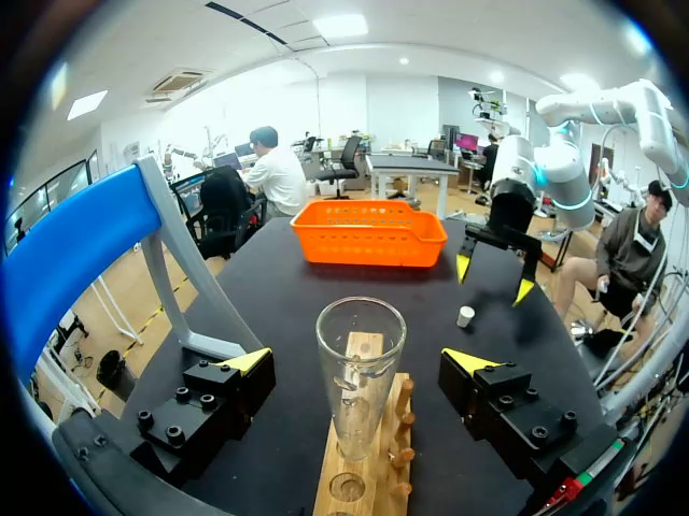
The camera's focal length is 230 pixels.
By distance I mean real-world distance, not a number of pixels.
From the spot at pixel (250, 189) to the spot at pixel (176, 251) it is 1.6 m.
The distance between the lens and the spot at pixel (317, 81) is 3.7 m.
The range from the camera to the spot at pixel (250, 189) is 1.6 m.
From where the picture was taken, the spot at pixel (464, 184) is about 4.1 m away.
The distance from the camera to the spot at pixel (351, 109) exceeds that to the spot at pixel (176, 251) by 3.9 m.
